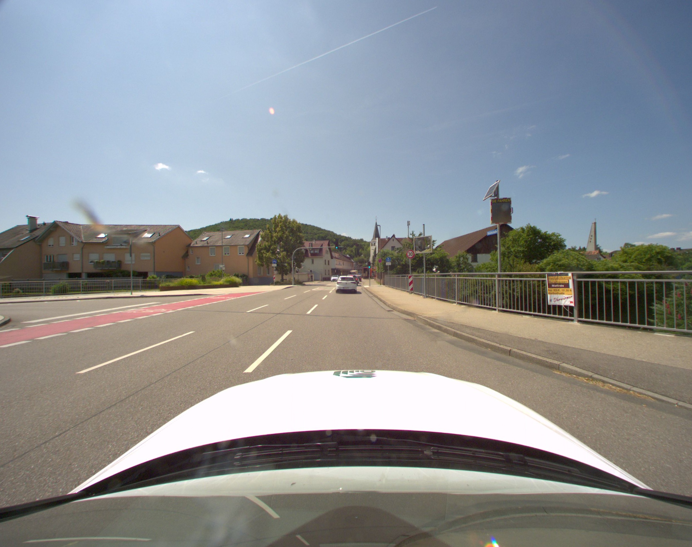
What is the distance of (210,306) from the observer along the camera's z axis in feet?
41.7

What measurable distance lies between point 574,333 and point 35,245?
64.3m

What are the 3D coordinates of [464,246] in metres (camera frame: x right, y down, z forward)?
(20.27, -4.42, 46.28)

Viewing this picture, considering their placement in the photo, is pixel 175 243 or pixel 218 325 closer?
pixel 218 325

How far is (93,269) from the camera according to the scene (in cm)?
3889

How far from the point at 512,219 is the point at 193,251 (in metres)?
47.8

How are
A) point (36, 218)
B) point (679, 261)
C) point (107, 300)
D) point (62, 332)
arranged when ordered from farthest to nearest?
1. point (36, 218)
2. point (679, 261)
3. point (107, 300)
4. point (62, 332)

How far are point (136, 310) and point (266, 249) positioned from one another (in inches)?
1086

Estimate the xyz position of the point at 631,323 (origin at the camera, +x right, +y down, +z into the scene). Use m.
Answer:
(6.24, 1.12, 5.75)

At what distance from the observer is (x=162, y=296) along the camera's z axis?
18.4m

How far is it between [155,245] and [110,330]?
132 feet

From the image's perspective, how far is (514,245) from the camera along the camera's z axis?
30.4 m

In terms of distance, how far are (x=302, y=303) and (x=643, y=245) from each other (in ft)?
165

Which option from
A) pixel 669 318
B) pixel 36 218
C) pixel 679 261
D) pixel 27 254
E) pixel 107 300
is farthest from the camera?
pixel 36 218

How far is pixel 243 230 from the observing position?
46981 millimetres

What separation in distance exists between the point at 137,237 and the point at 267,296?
114 ft

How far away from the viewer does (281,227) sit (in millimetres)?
38500

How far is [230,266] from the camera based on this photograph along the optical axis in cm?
4294

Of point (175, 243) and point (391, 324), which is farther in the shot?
point (175, 243)

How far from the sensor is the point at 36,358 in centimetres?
489

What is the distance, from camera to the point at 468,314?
27.0ft

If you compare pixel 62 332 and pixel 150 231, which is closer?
pixel 62 332

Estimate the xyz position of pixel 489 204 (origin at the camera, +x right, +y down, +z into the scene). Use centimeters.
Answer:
(462, -223, 863)
